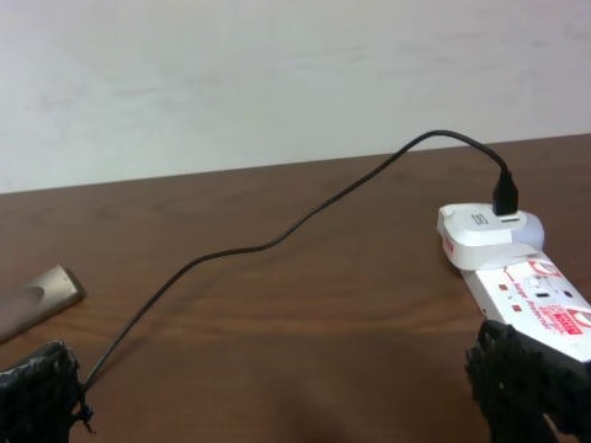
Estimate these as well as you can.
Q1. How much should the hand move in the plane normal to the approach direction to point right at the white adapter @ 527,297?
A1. 19.0 cm to the right; 9.7 cm down

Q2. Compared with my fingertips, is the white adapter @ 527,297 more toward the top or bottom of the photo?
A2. top

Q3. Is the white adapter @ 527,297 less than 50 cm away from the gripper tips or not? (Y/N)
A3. Y

